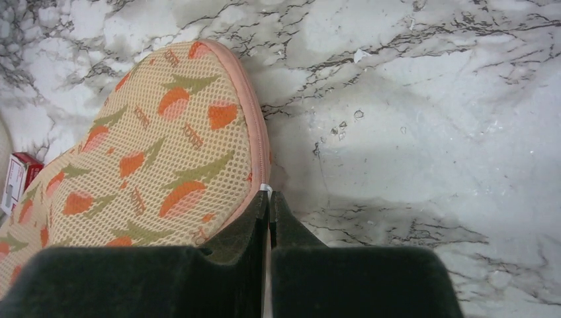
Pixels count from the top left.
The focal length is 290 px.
Prompt: how far between the spot at pixel (255, 43) and the spot at pixel (411, 39)
A: 7.9 in
B: 4.2 in
Response: B

Prompt: How do the spot at pixel (144, 63) and the spot at pixel (496, 31) compare, which is closer to the camera?
A: the spot at pixel (496, 31)
B: the spot at pixel (144, 63)
Response: A

Prompt: Of the spot at pixel (255, 43) and the spot at pixel (411, 39), which one is farther from the camera?
A: the spot at pixel (255, 43)
B: the spot at pixel (411, 39)
Response: A

Prompt: How much farther off is the spot at pixel (69, 207) than the spot at pixel (469, 260)?
A: 1.5 in
B: 0.9 in
Response: A

